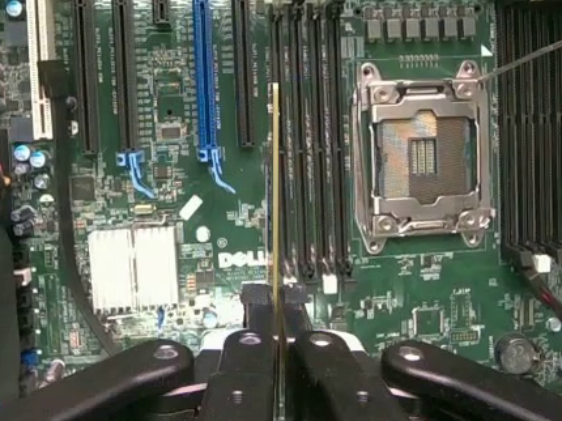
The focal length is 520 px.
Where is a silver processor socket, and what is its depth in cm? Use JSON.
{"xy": [424, 154], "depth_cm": 27.8}
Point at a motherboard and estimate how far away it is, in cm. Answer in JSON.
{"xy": [170, 84], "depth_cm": 27.0}
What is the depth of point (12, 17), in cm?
26.0
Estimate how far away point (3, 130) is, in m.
0.260
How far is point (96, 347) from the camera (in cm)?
27.4
